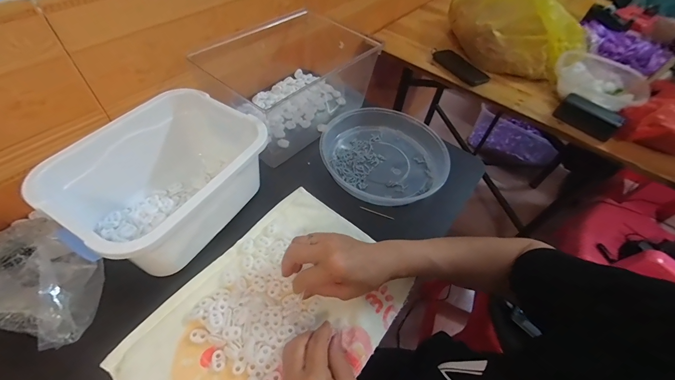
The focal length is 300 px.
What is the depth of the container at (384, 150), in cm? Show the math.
Edges: (320, 156), (449, 156)
True size ≈ 24.5 cm
Size in the image = 449 - 320 = 129 px
Distance = focal length * true size / size in the image = 300 * 24.5 / 129 = 57.0 cm
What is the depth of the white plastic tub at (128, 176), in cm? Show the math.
Edges: (89, 247), (231, 107)
True size ≈ 28.3 cm
Size in the image = sqrt((231 - 89)^2 + (247 - 107)^2) = 199 px
Distance = focal length * true size / size in the image = 300 * 28.3 / 199 = 42.7 cm
